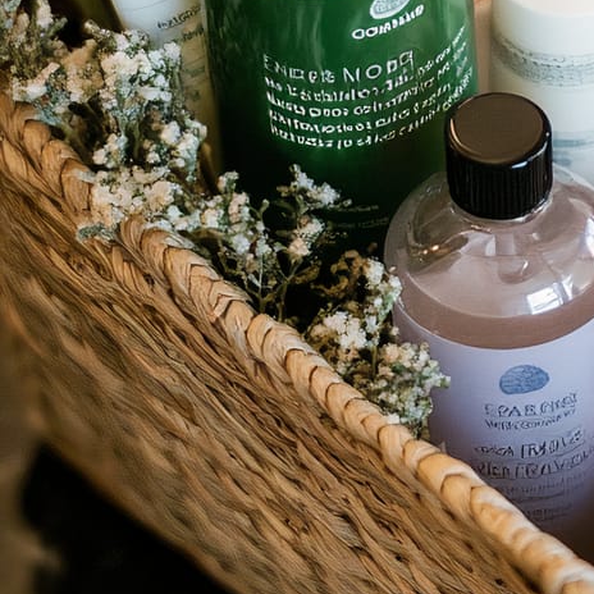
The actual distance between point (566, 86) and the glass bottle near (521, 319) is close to 6.5 centimetres.
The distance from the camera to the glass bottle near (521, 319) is 53.5 centimetres.
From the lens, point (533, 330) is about 53.5 centimetres away.
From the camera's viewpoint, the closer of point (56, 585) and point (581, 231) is point (581, 231).
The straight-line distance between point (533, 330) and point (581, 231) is 2.2 centimetres.
